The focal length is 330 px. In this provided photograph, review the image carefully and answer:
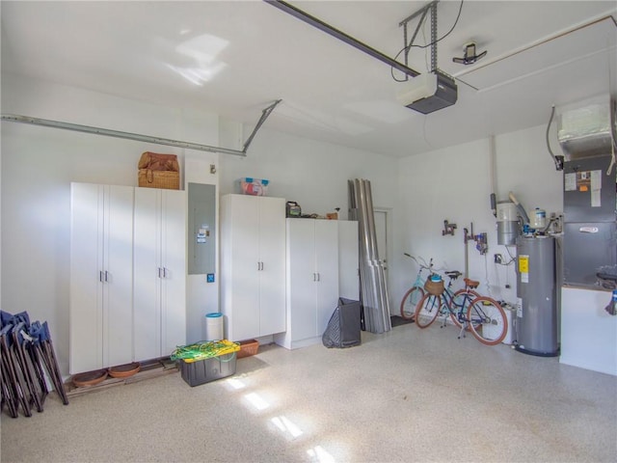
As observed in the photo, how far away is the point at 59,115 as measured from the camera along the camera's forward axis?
3.48m

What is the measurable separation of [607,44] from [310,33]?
2.59 metres

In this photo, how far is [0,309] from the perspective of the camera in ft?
10.5

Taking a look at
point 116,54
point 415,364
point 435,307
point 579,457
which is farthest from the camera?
point 435,307

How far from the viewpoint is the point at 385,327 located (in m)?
5.39

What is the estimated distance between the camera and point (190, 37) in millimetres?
2711

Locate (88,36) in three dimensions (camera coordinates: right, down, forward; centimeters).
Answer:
(-179, -158, 268)

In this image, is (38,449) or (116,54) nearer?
(38,449)

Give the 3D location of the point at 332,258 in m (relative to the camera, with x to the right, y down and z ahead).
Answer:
(0.36, 0.42, 5.02)

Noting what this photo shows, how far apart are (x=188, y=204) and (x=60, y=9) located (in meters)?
2.18

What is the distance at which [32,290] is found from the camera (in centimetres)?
334

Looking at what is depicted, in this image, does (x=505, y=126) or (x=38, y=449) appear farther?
(x=505, y=126)

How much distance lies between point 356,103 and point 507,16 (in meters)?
1.83

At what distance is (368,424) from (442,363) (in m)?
1.74

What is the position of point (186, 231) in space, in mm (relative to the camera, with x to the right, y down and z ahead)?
(-1512, -6, 4090)

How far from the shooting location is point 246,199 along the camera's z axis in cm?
436

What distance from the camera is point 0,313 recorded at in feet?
9.62

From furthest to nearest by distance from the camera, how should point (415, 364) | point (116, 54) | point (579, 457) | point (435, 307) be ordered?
1. point (435, 307)
2. point (415, 364)
3. point (116, 54)
4. point (579, 457)

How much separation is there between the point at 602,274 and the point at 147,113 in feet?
18.3

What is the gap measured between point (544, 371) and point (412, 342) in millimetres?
1579

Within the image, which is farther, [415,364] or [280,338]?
[280,338]

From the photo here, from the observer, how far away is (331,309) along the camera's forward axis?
16.3ft

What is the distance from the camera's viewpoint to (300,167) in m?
5.36
